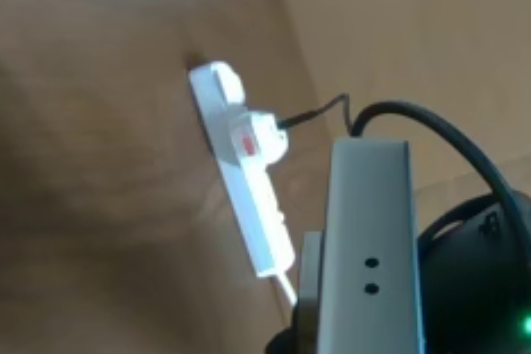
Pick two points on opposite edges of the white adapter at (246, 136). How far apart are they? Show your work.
Real size ≈ 20.9 cm
Opposite edges: (221, 62), (291, 263)
Size in pixels = √((291 - 221)² + (263 - 62)²) = 213 px
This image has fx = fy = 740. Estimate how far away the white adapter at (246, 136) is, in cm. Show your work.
Distance = focal length × real size / size in pixels = 740 × 20.9 / 213 = 72.6 cm
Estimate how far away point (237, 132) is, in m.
0.693
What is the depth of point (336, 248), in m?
0.097
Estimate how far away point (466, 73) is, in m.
1.067
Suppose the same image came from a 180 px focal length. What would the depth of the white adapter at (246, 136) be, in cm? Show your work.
Distance = focal length × real size / size in pixels = 180 × 20.9 / 213 = 17.7 cm
